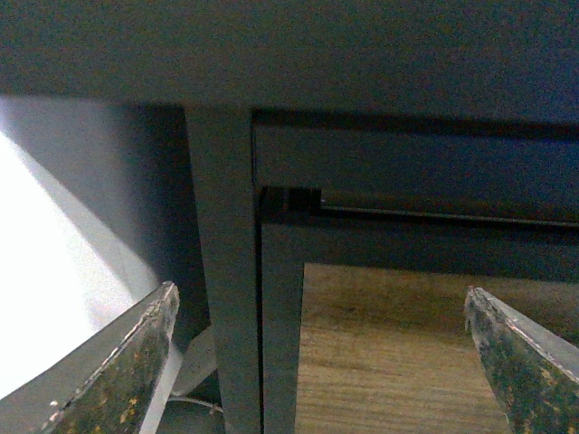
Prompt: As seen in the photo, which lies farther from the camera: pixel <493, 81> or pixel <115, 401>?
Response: Pixel <493, 81>

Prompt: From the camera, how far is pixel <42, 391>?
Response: Roughly 6.2 cm

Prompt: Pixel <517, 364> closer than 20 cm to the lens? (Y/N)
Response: Y

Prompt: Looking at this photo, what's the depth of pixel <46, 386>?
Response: Roughly 6.3 cm

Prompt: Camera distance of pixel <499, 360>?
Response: Roughly 8.6 cm

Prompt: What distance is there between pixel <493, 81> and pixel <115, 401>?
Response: Roughly 15.1 cm

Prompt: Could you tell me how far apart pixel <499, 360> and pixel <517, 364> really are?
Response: Roughly 0.5 cm

